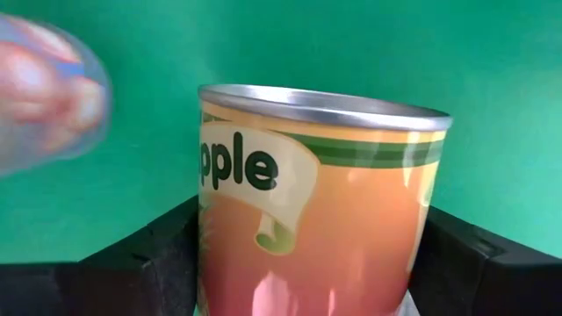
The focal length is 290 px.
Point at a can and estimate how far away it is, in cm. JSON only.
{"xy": [320, 159], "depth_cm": 5.8}
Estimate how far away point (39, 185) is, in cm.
15.9
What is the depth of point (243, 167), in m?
0.063
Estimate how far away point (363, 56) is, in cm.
14.5
